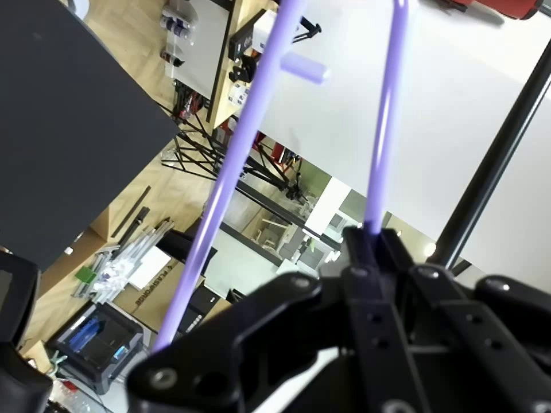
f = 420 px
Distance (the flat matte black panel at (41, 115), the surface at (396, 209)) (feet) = 6.6
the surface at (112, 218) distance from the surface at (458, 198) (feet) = 7.9
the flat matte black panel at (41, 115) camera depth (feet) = 2.8
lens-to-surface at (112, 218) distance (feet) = 10.5
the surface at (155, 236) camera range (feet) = 13.4
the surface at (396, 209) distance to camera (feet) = 8.1
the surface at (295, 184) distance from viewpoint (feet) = 9.6
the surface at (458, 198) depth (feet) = 7.2
